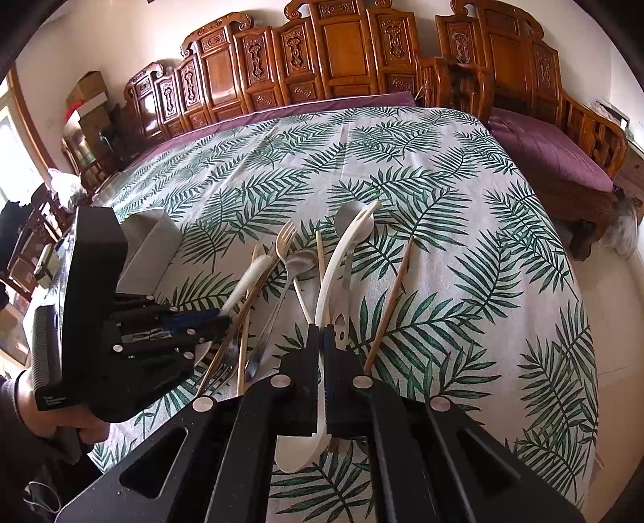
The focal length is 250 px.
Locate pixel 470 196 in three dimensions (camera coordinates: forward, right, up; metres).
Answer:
(0.263, 0.190, 0.095)

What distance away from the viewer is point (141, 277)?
0.247 m

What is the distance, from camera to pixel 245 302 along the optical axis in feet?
0.737

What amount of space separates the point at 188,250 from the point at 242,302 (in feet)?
0.472

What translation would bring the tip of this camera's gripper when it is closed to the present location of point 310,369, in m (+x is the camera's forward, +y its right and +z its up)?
(-0.041, -0.005, 0.000)

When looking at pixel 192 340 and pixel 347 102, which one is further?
pixel 347 102

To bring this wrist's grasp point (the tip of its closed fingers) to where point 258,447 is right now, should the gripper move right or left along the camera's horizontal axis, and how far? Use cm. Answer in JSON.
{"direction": "left", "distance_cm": 1.7}

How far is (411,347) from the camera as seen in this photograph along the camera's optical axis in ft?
0.586

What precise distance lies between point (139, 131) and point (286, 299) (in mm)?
2073

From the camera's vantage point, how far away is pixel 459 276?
0.205 metres

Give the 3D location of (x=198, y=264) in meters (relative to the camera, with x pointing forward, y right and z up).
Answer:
(0.282, -0.152, 0.009)

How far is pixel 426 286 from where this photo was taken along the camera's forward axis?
0.678ft

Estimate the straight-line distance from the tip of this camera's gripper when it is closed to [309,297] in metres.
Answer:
0.096

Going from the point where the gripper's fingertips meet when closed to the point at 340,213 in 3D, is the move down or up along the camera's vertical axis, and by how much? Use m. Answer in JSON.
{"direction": "up", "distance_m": 0.100}

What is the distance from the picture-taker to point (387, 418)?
6.1cm

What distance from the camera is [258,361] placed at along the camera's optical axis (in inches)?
7.69

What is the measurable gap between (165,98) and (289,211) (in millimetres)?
1699

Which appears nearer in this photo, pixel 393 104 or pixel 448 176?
pixel 448 176

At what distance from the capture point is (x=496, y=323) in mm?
171

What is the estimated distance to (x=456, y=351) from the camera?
0.167 metres

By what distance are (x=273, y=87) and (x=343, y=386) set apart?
1388 millimetres

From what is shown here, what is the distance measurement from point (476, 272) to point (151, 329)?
0.979 feet

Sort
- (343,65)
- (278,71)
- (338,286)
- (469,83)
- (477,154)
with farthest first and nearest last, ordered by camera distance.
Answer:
(278,71) → (343,65) → (469,83) → (477,154) → (338,286)

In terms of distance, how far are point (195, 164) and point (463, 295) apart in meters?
0.595

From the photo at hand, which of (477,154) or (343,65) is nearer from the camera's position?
(477,154)

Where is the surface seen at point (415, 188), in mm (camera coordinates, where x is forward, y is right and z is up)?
(288, 122, 106)

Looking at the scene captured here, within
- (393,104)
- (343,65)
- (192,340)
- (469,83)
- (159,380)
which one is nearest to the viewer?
(159,380)
